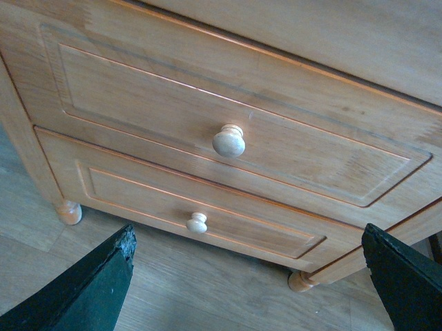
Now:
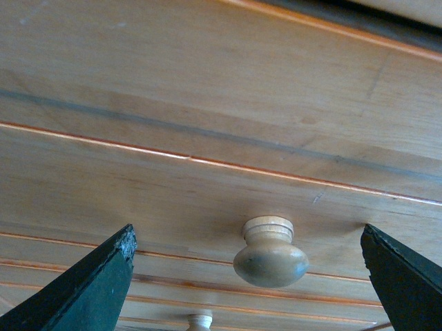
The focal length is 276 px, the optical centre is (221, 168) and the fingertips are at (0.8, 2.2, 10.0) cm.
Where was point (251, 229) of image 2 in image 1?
[222, 129]
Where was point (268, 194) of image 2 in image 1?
[230, 110]
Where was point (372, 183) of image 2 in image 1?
[272, 109]
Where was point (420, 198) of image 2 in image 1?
[295, 120]
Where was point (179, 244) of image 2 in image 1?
[191, 140]
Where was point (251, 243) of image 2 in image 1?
[220, 132]
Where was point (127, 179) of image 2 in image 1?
[173, 97]
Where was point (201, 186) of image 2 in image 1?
[201, 103]
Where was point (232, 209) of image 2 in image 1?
[215, 118]
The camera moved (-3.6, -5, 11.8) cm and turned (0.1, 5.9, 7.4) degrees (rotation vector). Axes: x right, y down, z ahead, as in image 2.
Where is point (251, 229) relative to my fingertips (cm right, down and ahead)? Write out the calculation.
Same point in image 1: (222, 129)
Lens distortion: small
Corrected for the turn = (222, 129) rotated by (-0.1, -5.9, -7.4) degrees = (189, 131)
Parallax in y = 131 − 229 = -98 px
Pixels from centre = 131 − 168 = -37 px
Depth = (focal length × move down − pixels from centre × move ahead) ÷ parallax = (276 × (-5) − (-37) × 11.8) ÷ (-98) = (-1380 − (-436.6)) ÷ (-98) = -943.4 ÷ (-98) = 9.6 cm
Right of the camera = (x − centre x) × depth ÷ focal length = (251 − 221) × 9.6 ÷ 276 = 1.0 cm
Down from the camera = (y − centre y) × depth ÷ focal length = (229 − 168) × 9.6 ÷ 276 = 2.1 cm
From the fingertips = (right, down, depth) − fingertips = (1.0, 2.1, 9.6) − (0.8, 2.2, 10.0) = (0.2, -0.1, -0.4) cm
Between the fingers? yes
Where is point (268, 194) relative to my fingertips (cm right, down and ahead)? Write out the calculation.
Same point in image 1: (230, 110)
Lens distortion: small
Corrected for the turn = (230, 110) rotated by (-0.1, -5.9, -7.4) degrees = (194, 111)
Parallax in y = 111 − 194 = -83 px
Pixels from centre = 111 − 168 = -57 px
Depth = (focal length × move down − pixels from centre × move ahead) ÷ parallax = (276 × (-5) − (-57) × 11.8) ÷ (-83) = (-1380 − (-672.6)) ÷ (-83) = -707.4 ÷ (-83) = 8.5 cm
Right of the camera = (x − centre x) × depth ÷ focal length = (268 − 221) × 8.5 ÷ 276 = 1.4 cm
Down from the camera = (y − centre y) × depth ÷ focal length = (194 − 168) × 8.5 ÷ 276 = 0.8 cm
From the fingertips = (right, down, depth) − fingertips = (1.4, 0.8, 8.5) − (0.8, 2.2, 10.0) = (0.6, -1.4, -1.5) cm
Between the fingers? no
